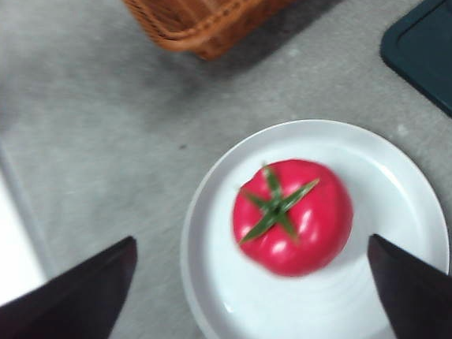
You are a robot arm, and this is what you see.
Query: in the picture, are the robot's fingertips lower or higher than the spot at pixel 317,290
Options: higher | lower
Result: higher
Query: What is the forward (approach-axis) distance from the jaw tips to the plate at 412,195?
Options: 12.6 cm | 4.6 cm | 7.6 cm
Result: 12.6 cm
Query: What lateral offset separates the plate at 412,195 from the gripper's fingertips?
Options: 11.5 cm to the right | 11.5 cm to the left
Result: 11.5 cm to the right
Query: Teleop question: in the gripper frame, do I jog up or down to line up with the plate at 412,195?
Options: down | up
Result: down
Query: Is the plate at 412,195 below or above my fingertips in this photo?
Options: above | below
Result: above
